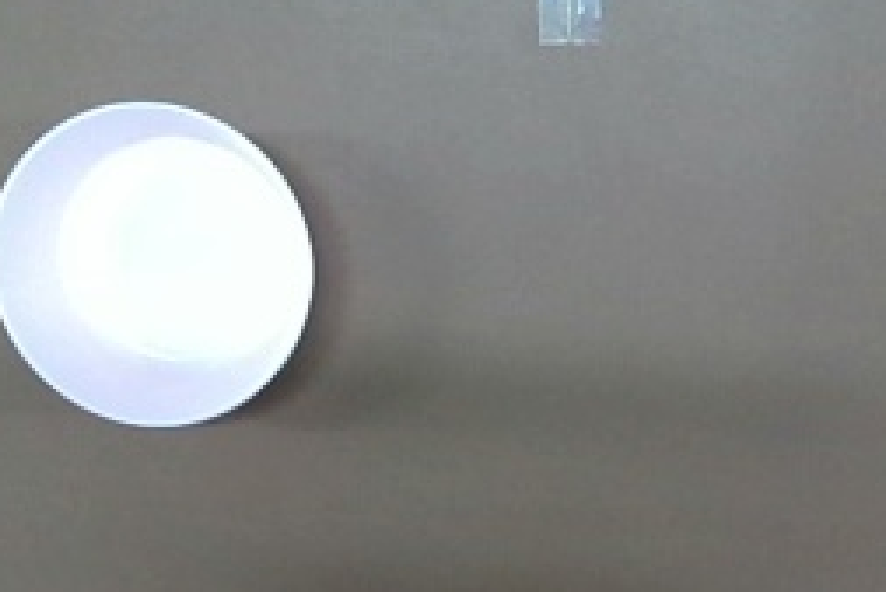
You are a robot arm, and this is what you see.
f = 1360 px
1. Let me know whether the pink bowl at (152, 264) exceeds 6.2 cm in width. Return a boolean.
true
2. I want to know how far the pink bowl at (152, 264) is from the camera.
It's roughly 54.4 cm from the lens.
